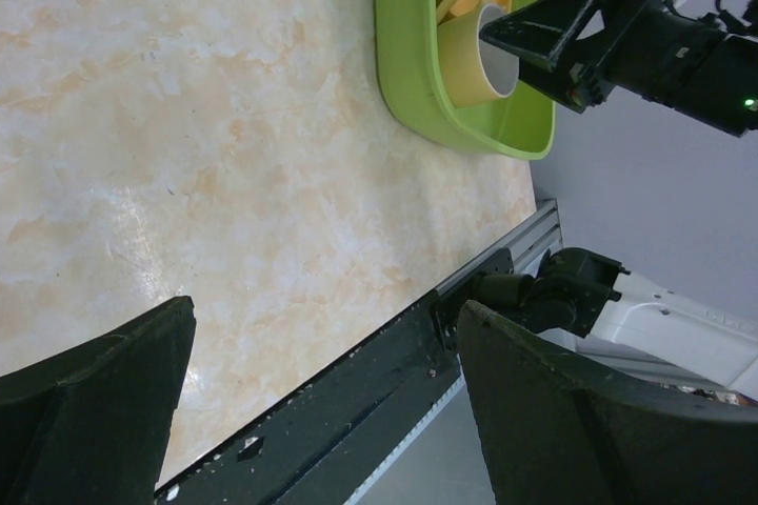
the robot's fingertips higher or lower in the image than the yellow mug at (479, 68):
Lower
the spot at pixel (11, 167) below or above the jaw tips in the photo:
Above
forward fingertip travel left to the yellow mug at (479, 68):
28 centimetres
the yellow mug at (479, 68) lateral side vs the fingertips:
Right
